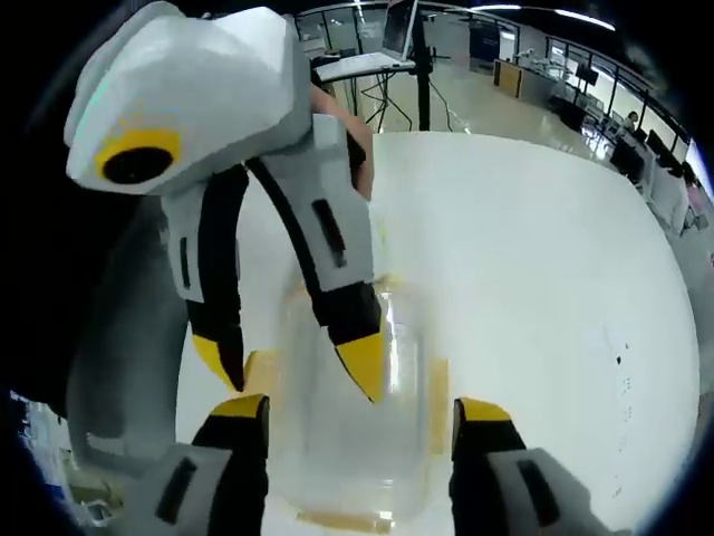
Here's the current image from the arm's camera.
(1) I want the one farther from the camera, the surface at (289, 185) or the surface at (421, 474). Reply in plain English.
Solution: Comparing how far the surface at (289, 185) and the surface at (421, 474) are from the camera, the farther is the surface at (421, 474).
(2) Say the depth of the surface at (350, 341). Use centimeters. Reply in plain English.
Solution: The surface at (350, 341) is at a depth of 10.0 cm.
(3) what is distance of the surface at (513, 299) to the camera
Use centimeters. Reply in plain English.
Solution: The camera is separated from the surface at (513, 299) by 21.9 cm.
